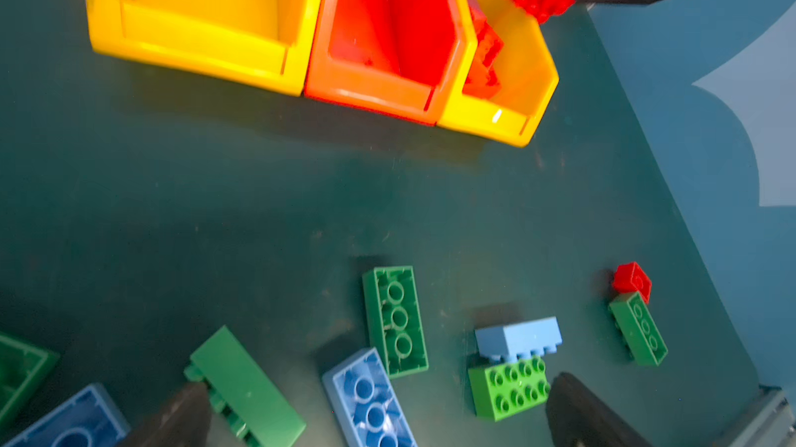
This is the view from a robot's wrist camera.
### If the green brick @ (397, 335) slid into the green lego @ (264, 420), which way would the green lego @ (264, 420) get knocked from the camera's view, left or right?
Left.

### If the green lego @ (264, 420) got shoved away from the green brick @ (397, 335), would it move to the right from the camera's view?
No.

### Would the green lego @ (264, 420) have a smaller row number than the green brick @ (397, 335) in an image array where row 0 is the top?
No.

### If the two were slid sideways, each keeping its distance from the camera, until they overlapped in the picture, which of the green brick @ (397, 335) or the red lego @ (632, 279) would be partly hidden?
The red lego.

